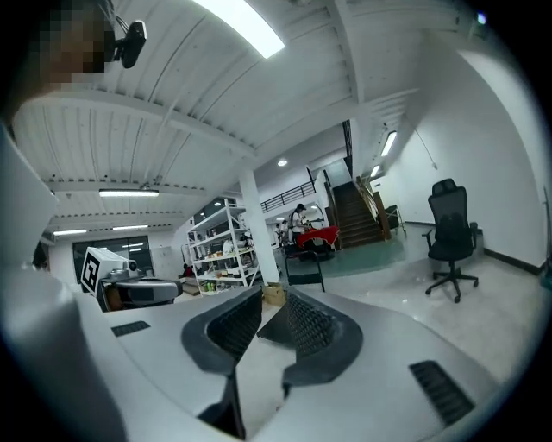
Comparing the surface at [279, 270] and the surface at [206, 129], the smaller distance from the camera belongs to the surface at [206, 129].
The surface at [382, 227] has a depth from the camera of 2.81 m.
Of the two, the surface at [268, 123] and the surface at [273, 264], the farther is the surface at [273, 264].
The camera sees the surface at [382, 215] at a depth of 2.72 m.
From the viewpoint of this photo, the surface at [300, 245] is 2.98 m away.
